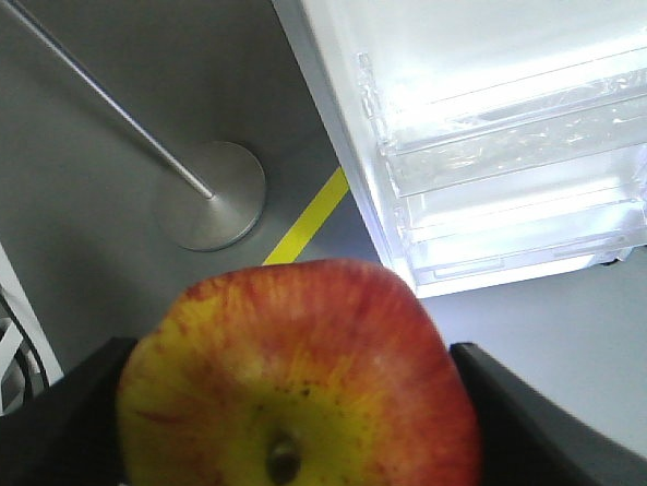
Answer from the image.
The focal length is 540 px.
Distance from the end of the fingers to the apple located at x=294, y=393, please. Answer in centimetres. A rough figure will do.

3

